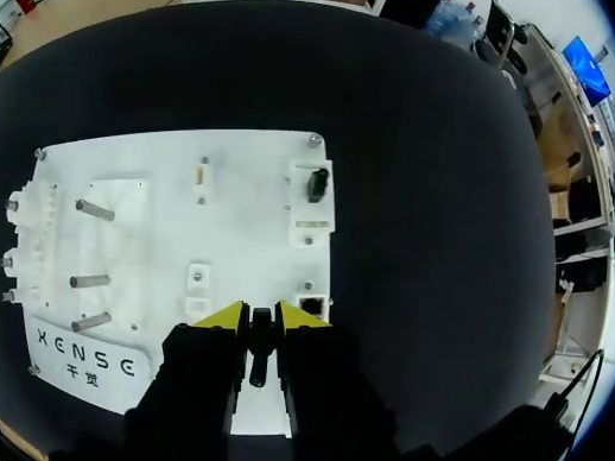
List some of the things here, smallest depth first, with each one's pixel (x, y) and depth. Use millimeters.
metal peg: [76, 282], 118 mm
metal peg: [86, 207], 131 mm
metal peg: [105, 317], 146 mm
white assembly board: [122, 241], 166 mm

